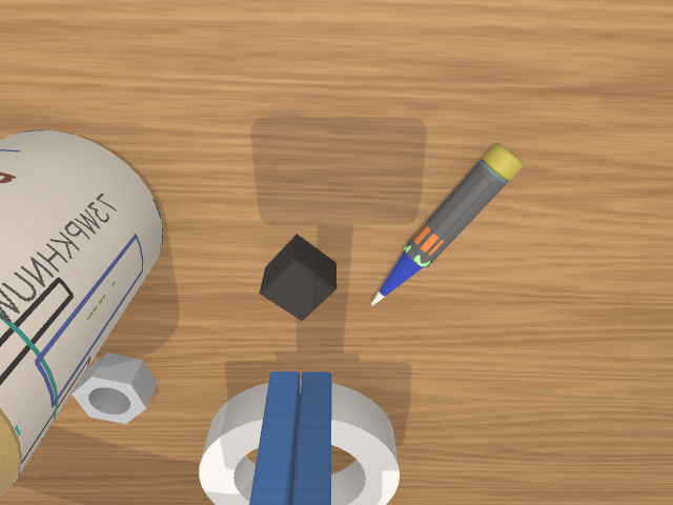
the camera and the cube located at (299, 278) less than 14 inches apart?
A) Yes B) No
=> A
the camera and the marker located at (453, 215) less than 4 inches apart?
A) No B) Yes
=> A
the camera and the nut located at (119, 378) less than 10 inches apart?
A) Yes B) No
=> A
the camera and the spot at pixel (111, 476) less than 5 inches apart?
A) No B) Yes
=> A
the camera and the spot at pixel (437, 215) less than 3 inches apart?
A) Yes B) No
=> B
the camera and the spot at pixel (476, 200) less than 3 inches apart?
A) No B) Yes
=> A
